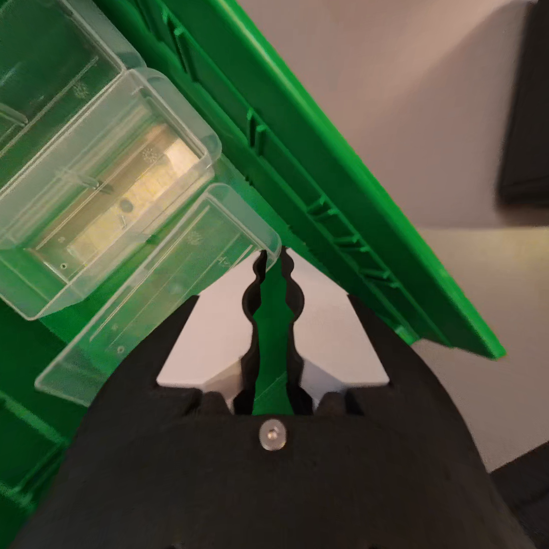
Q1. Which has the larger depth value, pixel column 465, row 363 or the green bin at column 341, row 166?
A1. pixel column 465, row 363

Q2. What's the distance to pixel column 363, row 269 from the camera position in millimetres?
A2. Looks like 129 mm.

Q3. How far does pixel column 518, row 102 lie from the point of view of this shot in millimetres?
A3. I'd say 170 mm.

